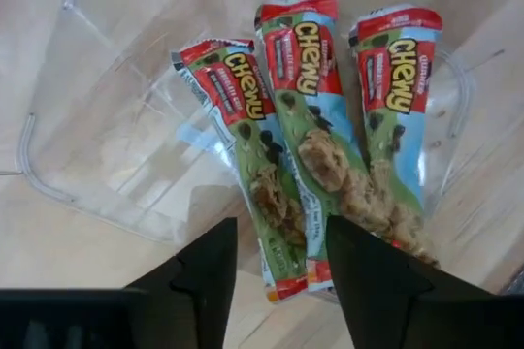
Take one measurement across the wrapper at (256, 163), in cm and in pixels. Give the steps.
Real size ≈ 11.9 cm
Edges: (207, 40), (306, 284)
Size in pixels = √((306 - 207)² + (284 - 40)²) = 263 px
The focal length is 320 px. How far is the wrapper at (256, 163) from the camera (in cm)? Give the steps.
Distance from the camera = focal length · real size / size in pixels = 320 · 11.9 / 263 = 14.5 cm
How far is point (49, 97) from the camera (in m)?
0.178
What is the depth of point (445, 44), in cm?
16.2
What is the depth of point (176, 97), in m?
0.173
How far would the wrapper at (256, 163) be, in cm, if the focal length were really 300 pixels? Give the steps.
Distance from the camera = focal length · real size / size in pixels = 300 · 11.9 / 263 = 13.6 cm
